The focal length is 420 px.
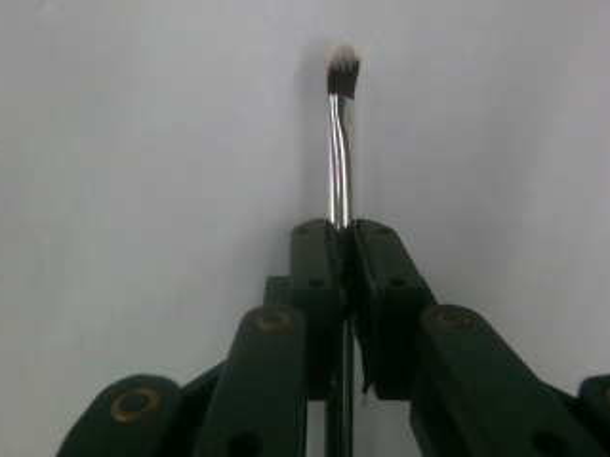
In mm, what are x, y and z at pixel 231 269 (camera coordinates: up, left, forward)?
(-11, 19, 108)

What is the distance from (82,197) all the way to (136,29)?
0.045m

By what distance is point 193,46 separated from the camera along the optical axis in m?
0.106

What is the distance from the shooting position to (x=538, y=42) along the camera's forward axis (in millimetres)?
118

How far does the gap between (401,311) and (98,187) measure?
0.080 metres

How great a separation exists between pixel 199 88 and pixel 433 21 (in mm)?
67

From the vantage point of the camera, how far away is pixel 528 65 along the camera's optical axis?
4.62 inches

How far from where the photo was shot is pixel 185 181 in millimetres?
106

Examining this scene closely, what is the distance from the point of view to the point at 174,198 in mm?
106

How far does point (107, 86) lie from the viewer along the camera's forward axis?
0.341ft

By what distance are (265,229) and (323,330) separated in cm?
4.3

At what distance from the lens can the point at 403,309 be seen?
7.0 cm

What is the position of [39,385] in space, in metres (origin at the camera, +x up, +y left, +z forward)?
(-0.039, 0.067, 0.102)

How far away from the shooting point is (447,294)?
0.115m
